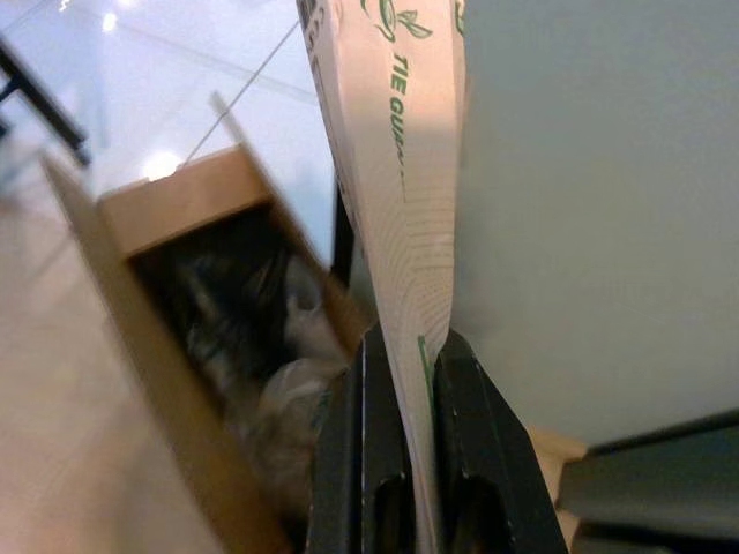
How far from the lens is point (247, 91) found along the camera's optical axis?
3.350 ft

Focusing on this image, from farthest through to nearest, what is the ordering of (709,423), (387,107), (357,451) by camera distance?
(709,423) → (387,107) → (357,451)

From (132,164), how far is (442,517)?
3.239 feet

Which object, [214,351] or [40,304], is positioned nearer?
[214,351]

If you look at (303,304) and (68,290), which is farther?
(68,290)

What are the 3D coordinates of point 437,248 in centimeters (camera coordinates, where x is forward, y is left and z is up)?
(9.3, -1.3, 0.5)

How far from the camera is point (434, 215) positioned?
0.317ft

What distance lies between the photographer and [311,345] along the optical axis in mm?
536

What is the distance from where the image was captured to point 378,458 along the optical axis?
0.064 m

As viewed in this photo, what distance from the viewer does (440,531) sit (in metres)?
0.069

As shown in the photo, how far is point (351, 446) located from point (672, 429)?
1.945ft

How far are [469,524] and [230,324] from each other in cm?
48.7

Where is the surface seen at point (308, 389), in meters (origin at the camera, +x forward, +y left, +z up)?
(0.552, 0.072, -0.138)

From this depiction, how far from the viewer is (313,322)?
0.516 metres

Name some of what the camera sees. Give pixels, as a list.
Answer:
- white paper wrapper (394,149)

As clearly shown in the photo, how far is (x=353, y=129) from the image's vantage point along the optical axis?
3.23 inches

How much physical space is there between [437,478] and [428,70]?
0.265 ft

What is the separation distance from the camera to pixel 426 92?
10.0cm
